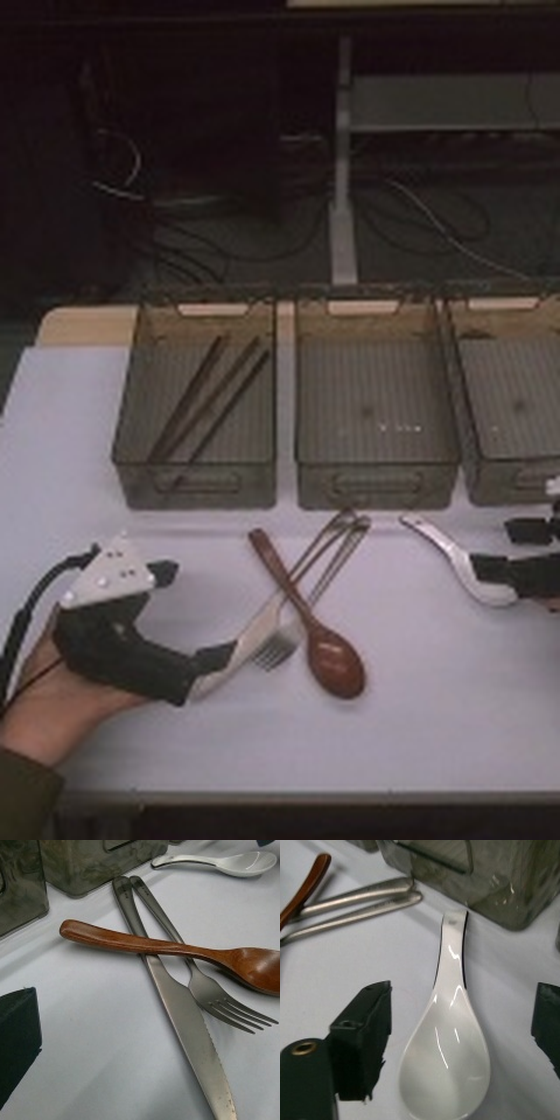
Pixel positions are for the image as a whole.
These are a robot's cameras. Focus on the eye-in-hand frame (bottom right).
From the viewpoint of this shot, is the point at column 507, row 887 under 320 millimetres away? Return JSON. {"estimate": true}
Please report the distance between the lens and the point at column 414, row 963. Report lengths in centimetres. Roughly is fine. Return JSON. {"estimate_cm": 17}
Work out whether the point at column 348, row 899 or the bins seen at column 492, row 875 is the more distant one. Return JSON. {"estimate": "point at column 348, row 899"}
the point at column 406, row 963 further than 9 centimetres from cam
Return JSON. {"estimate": true}
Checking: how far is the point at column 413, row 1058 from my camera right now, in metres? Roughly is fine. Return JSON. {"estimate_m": 0.12}
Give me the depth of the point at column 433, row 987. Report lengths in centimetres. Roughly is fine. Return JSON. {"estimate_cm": 14}
